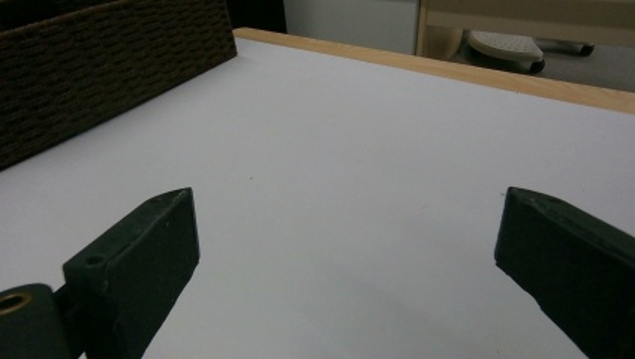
Checking: how far is the wicker basket at pixel x=90, y=68 from my camera right now in centimeters?
38.9 centimetres
distance camera the point at x=235, y=102
Report lengths in centimeters.
42.7 centimetres
Please estimate how far the white tabletop at pixel x=337, y=150 lies from the wicker basket at pixel x=90, y=68. Report lengths in centimeters.
31.8 centimetres
